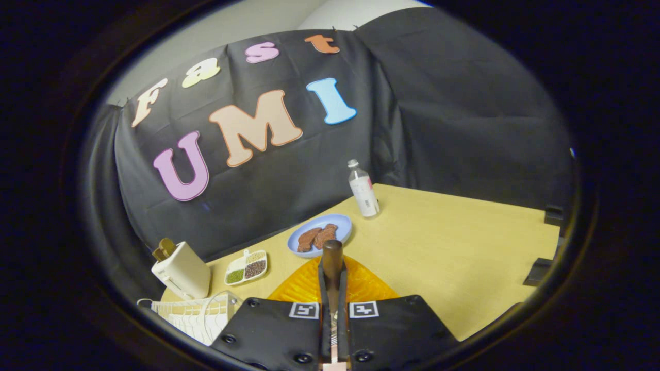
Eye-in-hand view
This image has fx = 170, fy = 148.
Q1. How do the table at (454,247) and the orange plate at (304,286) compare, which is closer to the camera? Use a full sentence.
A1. Between the table at (454,247) and the orange plate at (304,286), the one that comes first in depth is the orange plate.

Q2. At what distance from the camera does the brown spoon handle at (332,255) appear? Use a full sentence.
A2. From the lens, the brown spoon handle at (332,255) is about 4.1 inches away.

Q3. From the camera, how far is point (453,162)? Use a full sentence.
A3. The distance from the camera to point (453,162) is 30.1 inches.

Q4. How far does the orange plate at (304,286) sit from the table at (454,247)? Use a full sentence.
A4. Measured point to point, the table at (454,247) and the orange plate at (304,286) are 12.5 inches apart.

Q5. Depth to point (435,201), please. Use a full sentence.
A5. The distance between the lens and point (435,201) is 18.3 inches.

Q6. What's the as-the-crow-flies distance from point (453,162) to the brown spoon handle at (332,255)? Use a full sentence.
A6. The real-world distance between point (453,162) and the brown spoon handle at (332,255) is approximately 38.2 inches.

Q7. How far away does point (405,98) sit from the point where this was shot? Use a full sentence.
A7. The depth of point (405,98) is 32.4 inches.

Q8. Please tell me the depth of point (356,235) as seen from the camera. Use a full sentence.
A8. Along the camera's viewing axis, point (356,235) is 18.2 inches out.

